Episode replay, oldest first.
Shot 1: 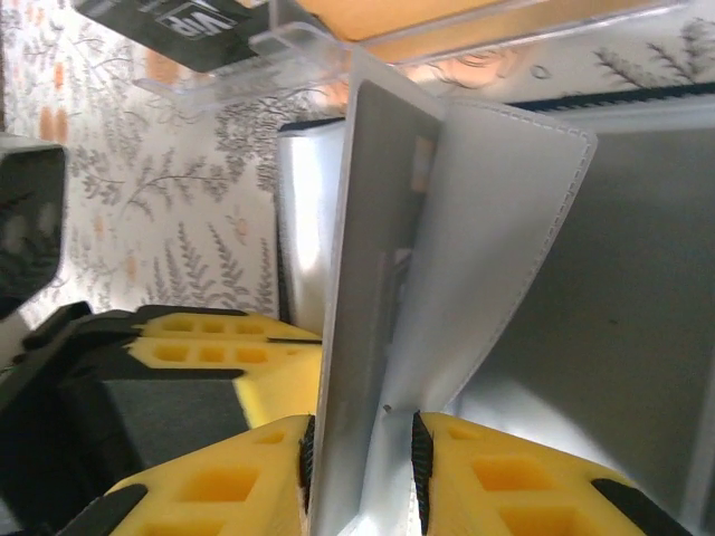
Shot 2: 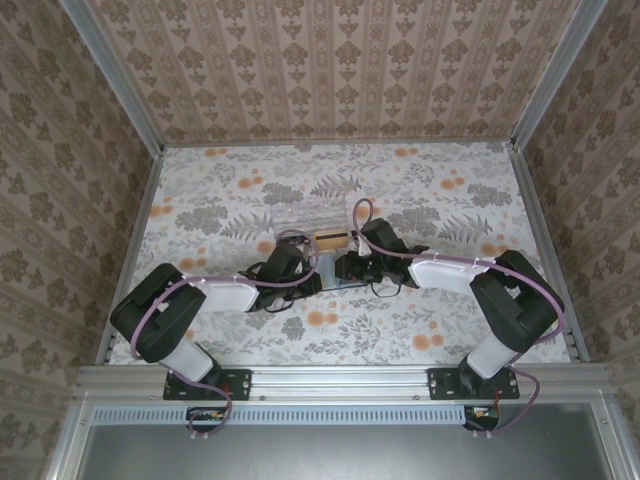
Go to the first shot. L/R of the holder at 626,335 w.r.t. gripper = right
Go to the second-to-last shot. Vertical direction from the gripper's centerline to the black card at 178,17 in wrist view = up
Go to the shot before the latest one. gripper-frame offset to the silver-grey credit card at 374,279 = right 0.2 cm, then up 3.0 cm, then forward 1.3 cm
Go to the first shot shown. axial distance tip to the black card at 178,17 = 10.9 cm
